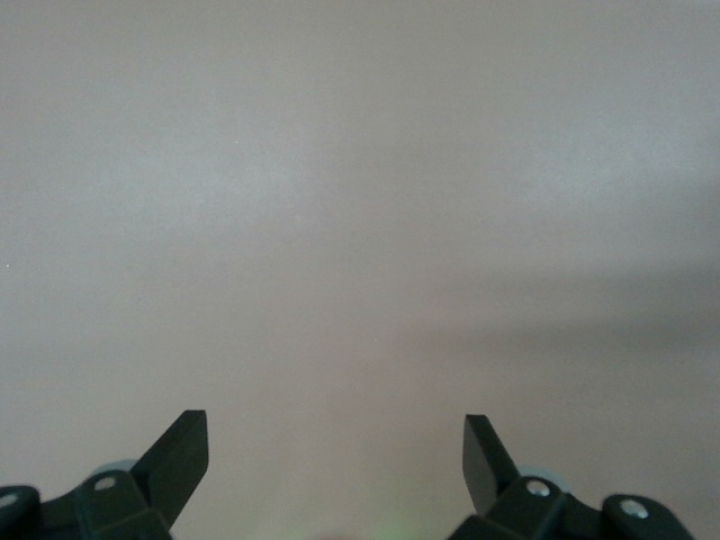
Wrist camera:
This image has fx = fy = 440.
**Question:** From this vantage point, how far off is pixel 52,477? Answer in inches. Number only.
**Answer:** 26.4

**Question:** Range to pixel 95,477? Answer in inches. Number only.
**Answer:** 4.2

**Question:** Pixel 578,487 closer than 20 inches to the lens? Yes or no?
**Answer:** No.

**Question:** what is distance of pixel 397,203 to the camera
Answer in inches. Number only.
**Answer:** 24.6

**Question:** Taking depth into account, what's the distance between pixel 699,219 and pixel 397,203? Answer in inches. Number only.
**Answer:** 17.3

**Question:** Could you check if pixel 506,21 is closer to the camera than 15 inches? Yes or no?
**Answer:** No.

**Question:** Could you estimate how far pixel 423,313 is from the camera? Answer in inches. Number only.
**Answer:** 25.3

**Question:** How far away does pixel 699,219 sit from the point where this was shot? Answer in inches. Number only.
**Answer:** 24.7

